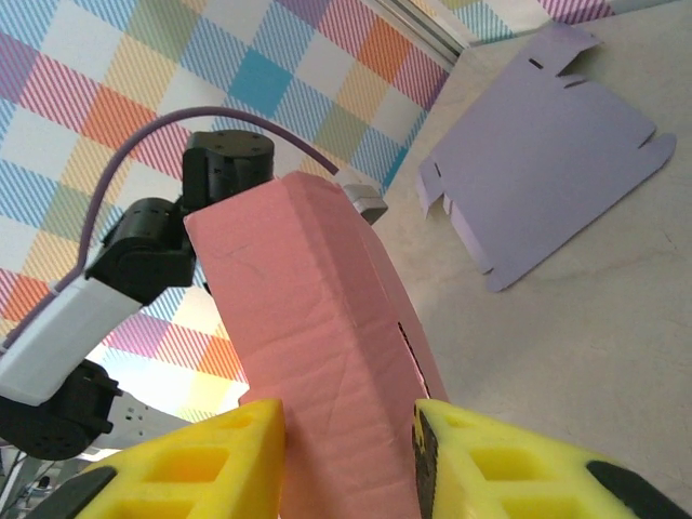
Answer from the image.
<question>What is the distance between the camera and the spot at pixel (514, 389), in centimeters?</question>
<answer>44.1 cm</answer>
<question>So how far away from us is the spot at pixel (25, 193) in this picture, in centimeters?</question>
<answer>68.0 cm</answer>
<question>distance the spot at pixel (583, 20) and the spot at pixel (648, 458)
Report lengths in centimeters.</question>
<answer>54.4 cm</answer>
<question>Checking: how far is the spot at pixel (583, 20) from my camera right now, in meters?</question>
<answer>0.568 m</answer>
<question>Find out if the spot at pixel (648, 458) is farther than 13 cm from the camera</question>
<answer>yes</answer>
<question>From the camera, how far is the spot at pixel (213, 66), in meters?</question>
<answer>0.715 m</answer>
